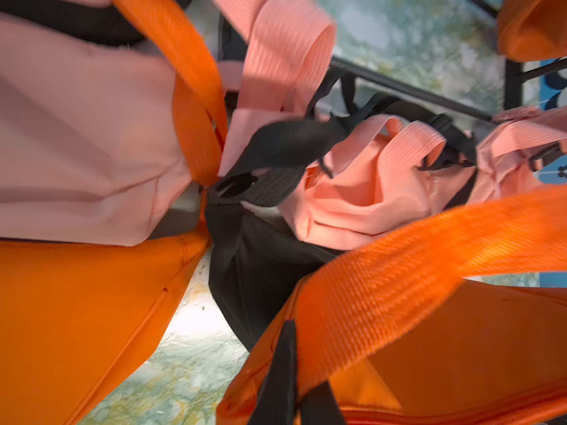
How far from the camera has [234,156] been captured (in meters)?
0.152

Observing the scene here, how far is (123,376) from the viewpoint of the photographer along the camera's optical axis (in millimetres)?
193

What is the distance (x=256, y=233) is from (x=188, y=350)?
119 millimetres

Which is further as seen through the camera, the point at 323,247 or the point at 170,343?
the point at 323,247

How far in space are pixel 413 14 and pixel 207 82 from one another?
0.369 m

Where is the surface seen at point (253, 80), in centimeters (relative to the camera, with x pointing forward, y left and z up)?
(17.3, 2.2, 9.2)

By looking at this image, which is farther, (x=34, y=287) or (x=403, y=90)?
(x=403, y=90)

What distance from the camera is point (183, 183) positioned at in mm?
173

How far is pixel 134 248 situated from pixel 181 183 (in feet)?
0.178

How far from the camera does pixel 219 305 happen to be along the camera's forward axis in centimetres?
21.7

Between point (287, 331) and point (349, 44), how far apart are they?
327 mm

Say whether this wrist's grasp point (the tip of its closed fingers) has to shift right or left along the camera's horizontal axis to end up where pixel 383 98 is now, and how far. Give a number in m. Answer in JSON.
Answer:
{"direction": "right", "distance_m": 0.127}

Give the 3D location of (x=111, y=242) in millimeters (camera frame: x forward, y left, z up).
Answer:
(154, 107, -17)

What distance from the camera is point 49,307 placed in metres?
0.162

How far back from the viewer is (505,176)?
14.56 inches

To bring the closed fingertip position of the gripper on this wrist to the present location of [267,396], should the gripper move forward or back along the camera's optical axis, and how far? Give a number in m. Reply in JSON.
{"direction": "back", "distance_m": 0.035}

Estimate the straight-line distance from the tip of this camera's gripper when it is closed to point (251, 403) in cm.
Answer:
2.9

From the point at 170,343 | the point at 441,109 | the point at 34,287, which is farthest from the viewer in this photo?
the point at 441,109

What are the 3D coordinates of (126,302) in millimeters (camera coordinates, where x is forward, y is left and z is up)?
(183, 115, -61)

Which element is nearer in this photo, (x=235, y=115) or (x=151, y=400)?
(x=235, y=115)

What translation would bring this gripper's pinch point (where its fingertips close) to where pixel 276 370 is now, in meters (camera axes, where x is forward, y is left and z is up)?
(-0.027, 0.005, 0.003)

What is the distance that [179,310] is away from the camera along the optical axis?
22.3 cm

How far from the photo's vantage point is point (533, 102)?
0.529 meters

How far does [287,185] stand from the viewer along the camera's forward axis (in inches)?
6.06

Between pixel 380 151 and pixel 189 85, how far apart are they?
0.674 feet

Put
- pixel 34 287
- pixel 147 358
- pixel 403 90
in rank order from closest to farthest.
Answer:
pixel 34 287 < pixel 147 358 < pixel 403 90
